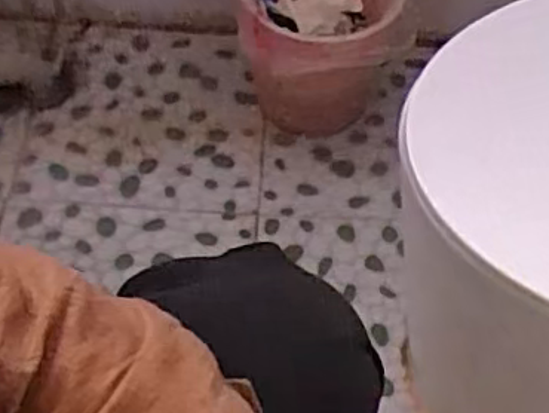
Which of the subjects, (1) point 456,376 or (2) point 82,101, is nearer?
(1) point 456,376

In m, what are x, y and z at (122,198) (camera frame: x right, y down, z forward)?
(-0.194, -0.011, 1.105)

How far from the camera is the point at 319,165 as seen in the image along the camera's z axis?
44.21 inches

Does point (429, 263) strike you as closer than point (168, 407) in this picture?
No

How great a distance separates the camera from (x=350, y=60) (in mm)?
999

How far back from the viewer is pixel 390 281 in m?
1.020

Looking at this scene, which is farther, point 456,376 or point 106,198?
point 106,198

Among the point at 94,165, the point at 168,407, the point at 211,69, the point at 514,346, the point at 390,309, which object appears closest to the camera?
the point at 168,407

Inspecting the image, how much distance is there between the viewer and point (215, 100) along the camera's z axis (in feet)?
3.961

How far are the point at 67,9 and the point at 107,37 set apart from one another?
2.74 inches

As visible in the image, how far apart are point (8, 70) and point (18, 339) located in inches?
35.28

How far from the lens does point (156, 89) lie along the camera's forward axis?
1237mm

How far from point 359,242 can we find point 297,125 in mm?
186

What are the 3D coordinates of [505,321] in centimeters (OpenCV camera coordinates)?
(24.0, 12.0, 88.3)

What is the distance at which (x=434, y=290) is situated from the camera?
97.7 centimetres

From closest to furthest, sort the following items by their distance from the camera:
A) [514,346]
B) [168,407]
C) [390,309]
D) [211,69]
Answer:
1. [168,407]
2. [514,346]
3. [390,309]
4. [211,69]

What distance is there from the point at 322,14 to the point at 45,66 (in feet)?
1.248

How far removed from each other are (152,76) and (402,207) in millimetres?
417

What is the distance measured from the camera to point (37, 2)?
4.035 feet

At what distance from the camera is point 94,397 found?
13.23 inches

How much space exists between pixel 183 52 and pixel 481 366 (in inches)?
25.67

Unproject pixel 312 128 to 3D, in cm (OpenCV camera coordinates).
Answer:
(5.0, -10.3, 112.9)

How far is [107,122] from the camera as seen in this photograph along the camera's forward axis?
1.177 meters
